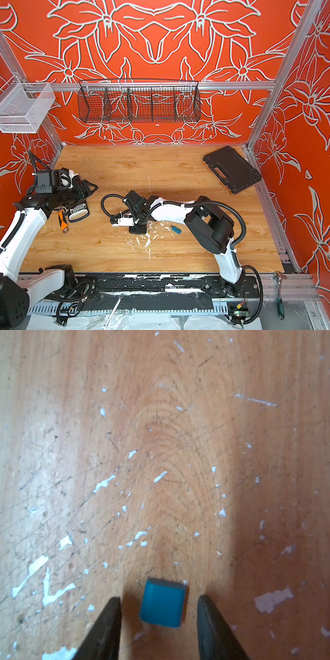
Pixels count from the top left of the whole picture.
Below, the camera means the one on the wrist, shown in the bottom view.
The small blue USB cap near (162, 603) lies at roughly 9.8 centimeters from the camera.
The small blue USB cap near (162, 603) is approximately 2.0 centimeters in width.
